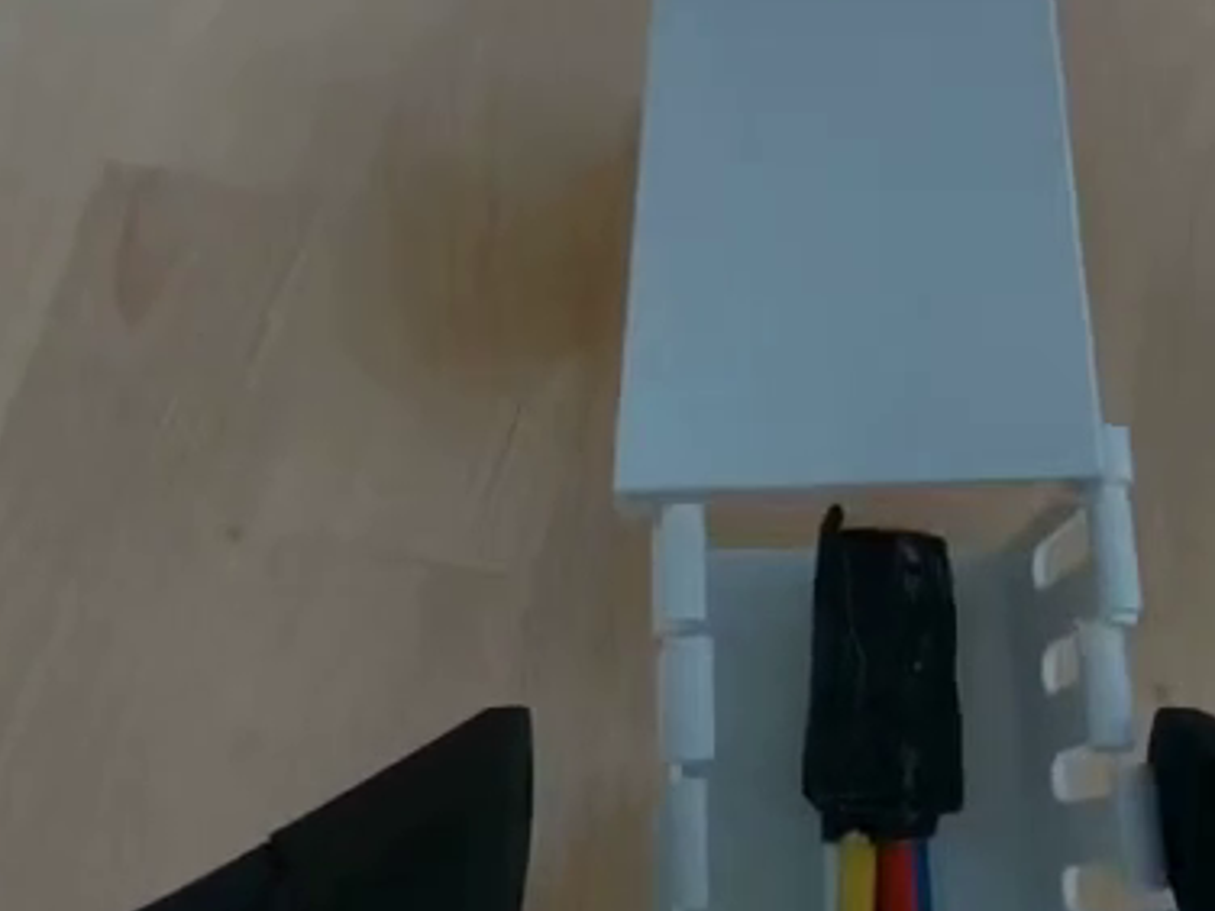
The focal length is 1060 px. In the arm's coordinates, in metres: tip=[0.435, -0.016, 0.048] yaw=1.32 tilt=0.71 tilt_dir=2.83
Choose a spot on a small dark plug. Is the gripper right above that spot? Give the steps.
Small dark plug: pixel (883, 683)
Going straight down, the gripper lands at: (831, 751)
Gap right in the image ≈ 0.005 m
Gap up in the image ≈ 0.008 m
Image right, in the arm's axes = (cos(yaw), sin(yaw)) = (cos(1.32), sin(1.32)) = (0.248, 0.969)
Image up, in the arm's axes = (-sin(yaw), cos(yaw)) = (-0.969, 0.248)
Move = gap right × image right + gap up × image up = 0.005 × (0.248, 0.969) + 0.008 × (-0.969, 0.248) = (-0.007, 0.007) m
Goal = tip + move = (0.435, -0.016) + (-0.007, 0.007) = (0.428, -0.009) m
Distance to move = √((-0.007)² + 0.007²) = 0.010 m
Lined up (within 0.02 m)? 0.010 < 0.02, so yes
